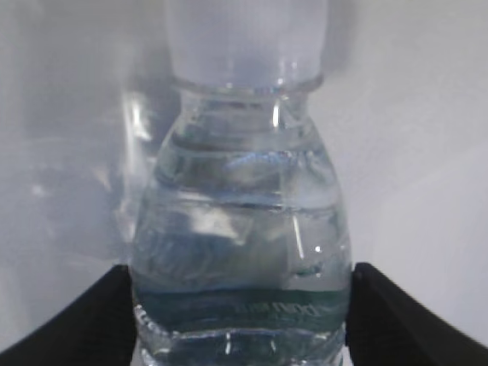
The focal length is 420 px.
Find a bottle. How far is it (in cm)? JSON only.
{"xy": [235, 174], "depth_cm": 13.3}
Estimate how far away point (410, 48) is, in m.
0.13
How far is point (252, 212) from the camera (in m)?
0.14
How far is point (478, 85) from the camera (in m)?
0.14
